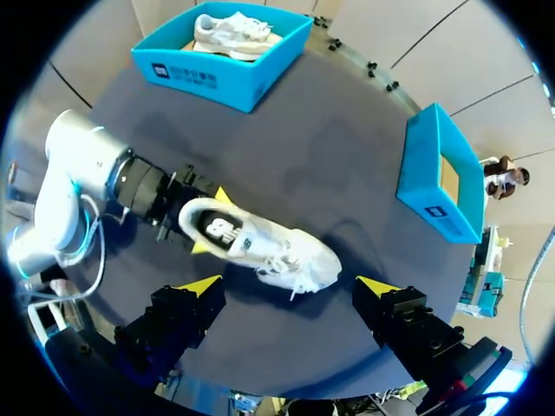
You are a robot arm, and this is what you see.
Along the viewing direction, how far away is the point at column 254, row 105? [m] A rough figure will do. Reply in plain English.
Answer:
The point at column 254, row 105 has a depth from the camera of 0.35 metres.
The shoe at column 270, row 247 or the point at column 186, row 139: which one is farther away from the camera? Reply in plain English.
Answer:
Looking at the shoe at column 270, row 247 and the point at column 186, row 139, the one further back is the point at column 186, row 139.
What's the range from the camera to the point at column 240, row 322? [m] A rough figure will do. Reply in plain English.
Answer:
From the lens, the point at column 240, row 322 is about 0.32 metres away.
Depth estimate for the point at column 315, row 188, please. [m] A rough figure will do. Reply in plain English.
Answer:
Seen from the camera, the point at column 315, row 188 lies at a depth of 0.37 metres.
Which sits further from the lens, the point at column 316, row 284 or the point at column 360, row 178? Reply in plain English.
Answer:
Comparing how far the point at column 360, row 178 and the point at column 316, row 284 are from the camera, the farther is the point at column 360, row 178.
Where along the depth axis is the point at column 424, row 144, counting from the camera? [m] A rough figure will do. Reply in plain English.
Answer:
The point at column 424, row 144 lies at roughly 0.35 metres from the camera.
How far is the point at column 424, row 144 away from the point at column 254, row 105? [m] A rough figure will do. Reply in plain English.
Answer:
The direct distance between the point at column 424, row 144 and the point at column 254, row 105 works out to 0.43 metres.
